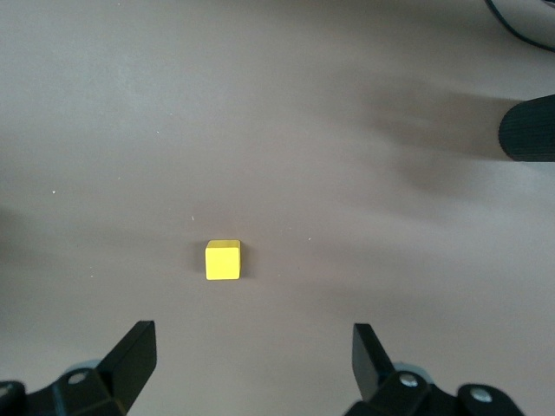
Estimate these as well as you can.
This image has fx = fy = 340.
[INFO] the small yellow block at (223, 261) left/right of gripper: left
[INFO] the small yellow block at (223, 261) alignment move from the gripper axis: left 2.8 in, down 2.2 in
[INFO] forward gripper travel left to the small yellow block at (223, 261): 13.1 in
